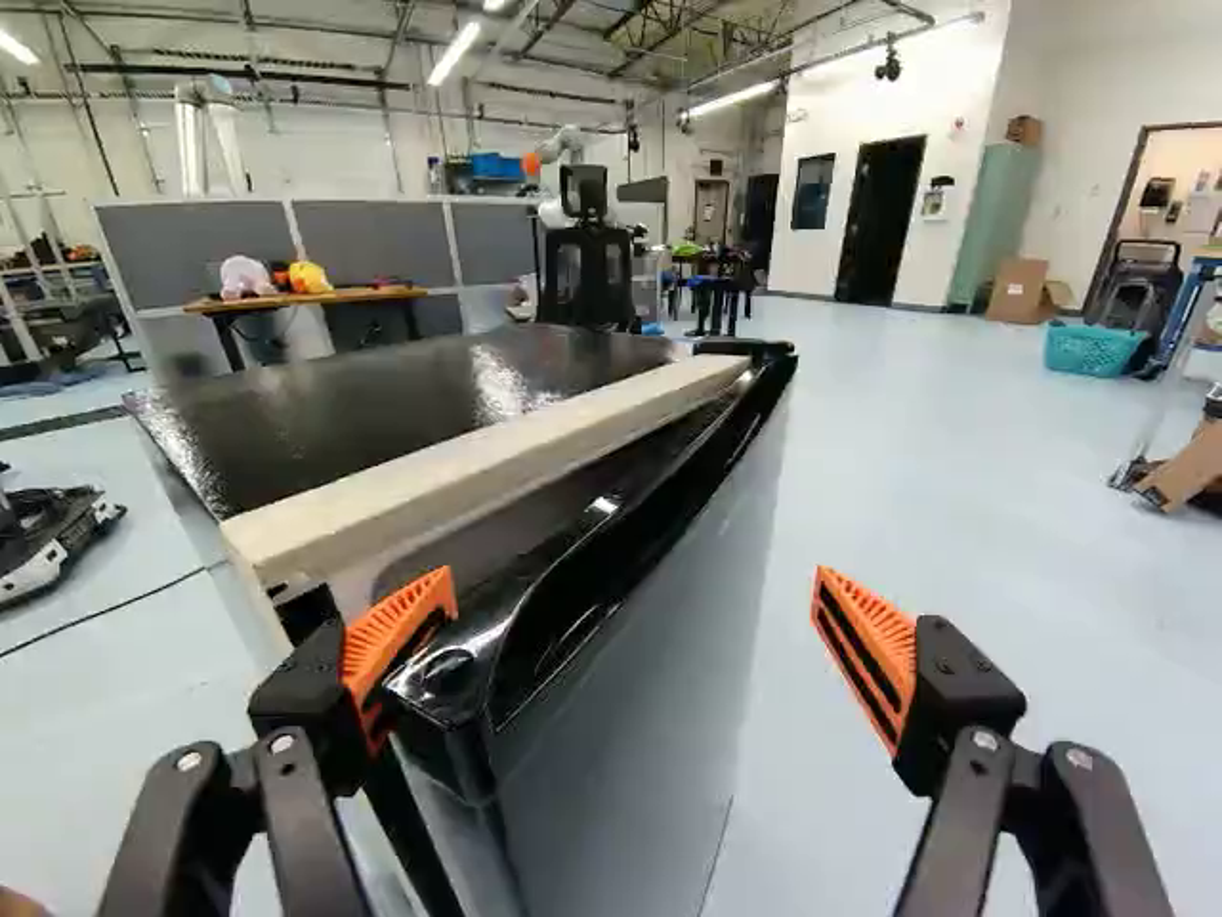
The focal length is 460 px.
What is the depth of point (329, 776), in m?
0.11
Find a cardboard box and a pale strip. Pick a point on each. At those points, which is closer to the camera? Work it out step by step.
Cardboard box: pixel (1020, 300), depth ≈ 518.5 cm
Pale strip: pixel (405, 501), depth ≈ 20.2 cm
Depths: 20.2 < 518.5
Closer to the camera: pale strip
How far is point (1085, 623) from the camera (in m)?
1.21
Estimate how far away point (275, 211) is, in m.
2.34
